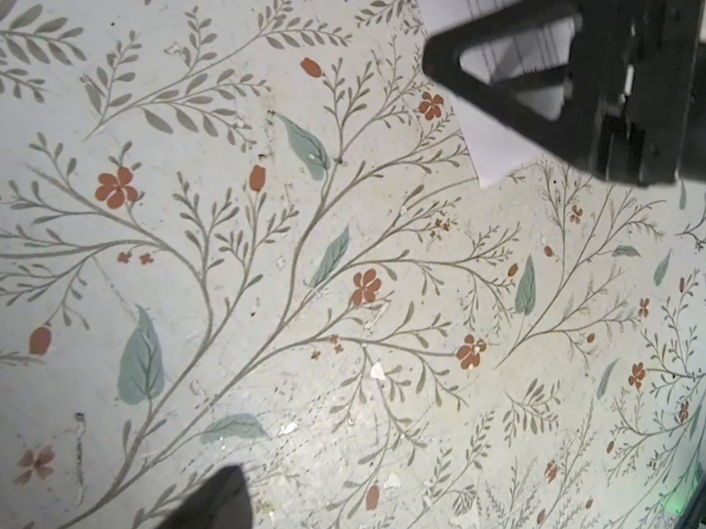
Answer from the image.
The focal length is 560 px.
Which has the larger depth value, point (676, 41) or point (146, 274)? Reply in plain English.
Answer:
Between point (676, 41) and point (146, 274), the greater distance from the camera belongs to point (146, 274).
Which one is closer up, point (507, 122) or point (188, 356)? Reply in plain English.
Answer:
Between point (507, 122) and point (188, 356), the one closer to the camera is point (507, 122).
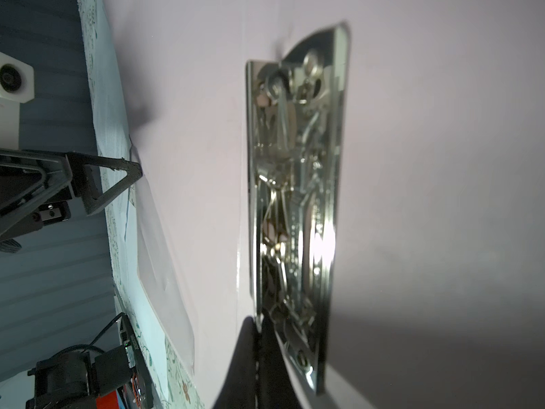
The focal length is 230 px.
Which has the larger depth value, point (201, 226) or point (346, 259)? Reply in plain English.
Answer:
Between point (201, 226) and point (346, 259), the greater distance from the camera belongs to point (201, 226).
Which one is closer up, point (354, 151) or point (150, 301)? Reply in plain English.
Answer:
Between point (354, 151) and point (150, 301), the one closer to the camera is point (354, 151).
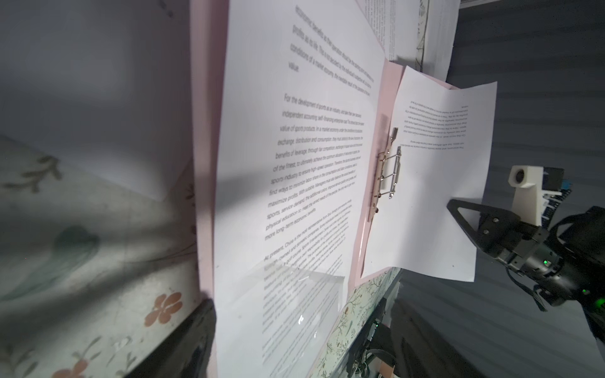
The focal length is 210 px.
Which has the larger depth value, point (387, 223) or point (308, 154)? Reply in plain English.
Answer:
Between point (387, 223) and point (308, 154), the greater distance from the camera belongs to point (387, 223).
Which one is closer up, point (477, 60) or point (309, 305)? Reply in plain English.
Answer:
Between point (477, 60) and point (309, 305), the one closer to the camera is point (309, 305).
